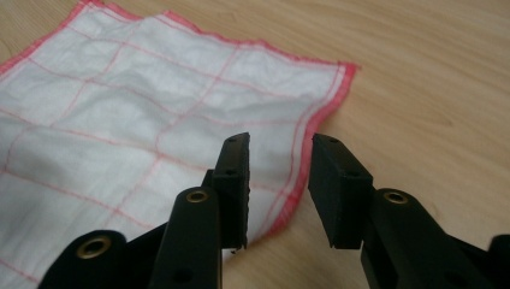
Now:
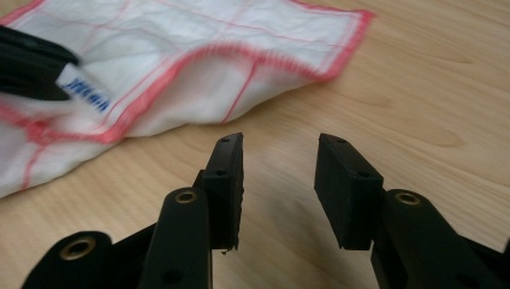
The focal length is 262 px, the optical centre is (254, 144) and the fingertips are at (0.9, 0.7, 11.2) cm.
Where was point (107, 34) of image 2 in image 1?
[96, 90]
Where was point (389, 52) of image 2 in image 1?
[372, 110]
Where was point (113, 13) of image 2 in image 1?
[103, 65]
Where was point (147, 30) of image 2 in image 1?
[134, 89]
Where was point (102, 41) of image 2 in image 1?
[90, 100]
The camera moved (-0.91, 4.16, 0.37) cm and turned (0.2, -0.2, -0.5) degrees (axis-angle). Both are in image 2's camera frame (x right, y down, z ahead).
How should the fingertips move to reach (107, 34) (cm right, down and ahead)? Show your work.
In image 1: (96, 90)
Lens distortion: small
Without the rotation = (96, 90) rotated by (-0.2, 0.2, 0.5) degrees = (98, 90)
Shift in y = 90 - 34 = 56 px
Pixels from centre = 90 - 144 = -54 px
Depth = (focal length * move down - pixels from centre * move ahead) / shift = (262 * 4.16 - (-54) * 0.37) / 56 = (1089.92 - (-19.98)) / 56 = 1109.9 / 56 = 19.8 cm
Right of the camera = (x - centre x) * depth / focal length = (107 - 254) * 19.8 / 262 = -11.1 cm
Down from the camera = (y - centre y) * depth / focal length = (34 - 144) * 19.8 / 262 = -8.3 cm
From the fingertips = (right, down, depth) - fingertips = (-11.1, -8.3, 19.8) - (0.9, 0.7, 11.2) = (-12.0, -9.0, 8.6) cm
Between the fingers? no
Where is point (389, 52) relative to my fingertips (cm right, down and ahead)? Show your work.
In image 1: (372, 110)
Lens distortion: small
Without the rotation = (372, 110) rotated by (-0.2, 0.2, 0.5) degrees = (373, 112)
Shift in y = 112 - 52 = 60 px
Pixels from centre = 112 - 144 = -32 px
Depth = (focal length * move down - pixels from centre * move ahead) / shift = (262 * 4.16 - (-32) * 0.37) / 60 = (1089.92 - (-11.84)) / 60 = 1101.76 / 60 = 18.4 cm
Right of the camera = (x - centre x) * depth / focal length = (389 - 254) * 18.4 / 262 = 9.5 cm
Down from the camera = (y - centre y) * depth / focal length = (52 - 144) * 18.4 / 262 = -6.5 cm
From the fingertips = (right, down, depth) - fingertips = (9.5, -6.5, 18.4) - (0.9, 0.7, 11.2) = (8.6, -7.2, 7.2) cm
Between the fingers? no
